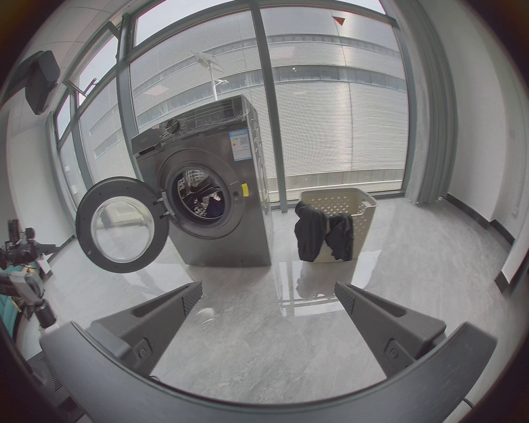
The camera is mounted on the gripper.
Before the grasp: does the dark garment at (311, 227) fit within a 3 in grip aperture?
no
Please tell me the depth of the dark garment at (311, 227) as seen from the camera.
59.7 cm
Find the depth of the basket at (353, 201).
78.5 cm
